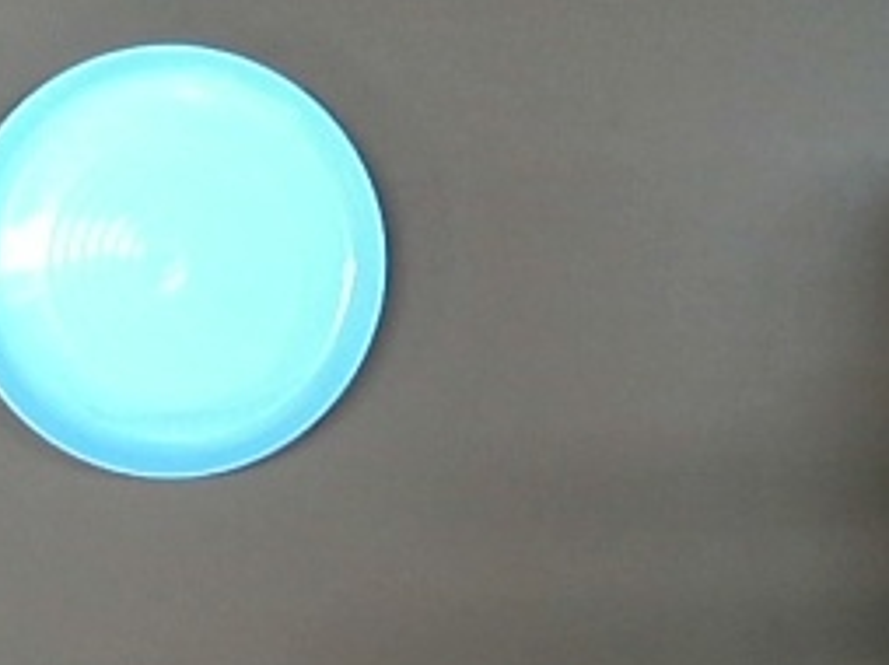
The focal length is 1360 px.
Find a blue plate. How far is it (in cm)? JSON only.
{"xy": [166, 243], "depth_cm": 59.6}
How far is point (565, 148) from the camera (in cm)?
60.3
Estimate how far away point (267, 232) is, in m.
0.60
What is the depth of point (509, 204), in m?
0.60
